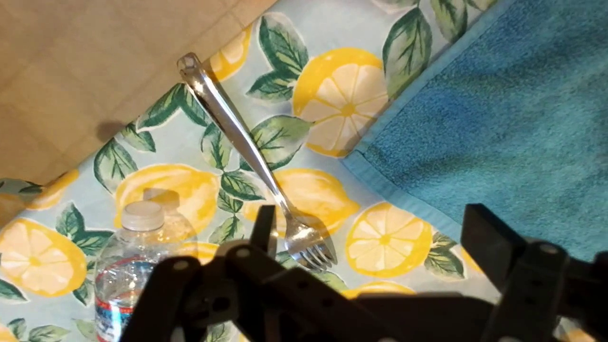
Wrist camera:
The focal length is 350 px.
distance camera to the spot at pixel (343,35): 231 mm
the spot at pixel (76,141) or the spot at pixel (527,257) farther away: the spot at pixel (76,141)
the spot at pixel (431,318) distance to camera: 88 mm
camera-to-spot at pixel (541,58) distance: 236 mm
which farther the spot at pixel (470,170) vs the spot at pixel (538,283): the spot at pixel (470,170)
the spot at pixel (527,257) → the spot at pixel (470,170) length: 171 mm
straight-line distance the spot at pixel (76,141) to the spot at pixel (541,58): 1129 mm
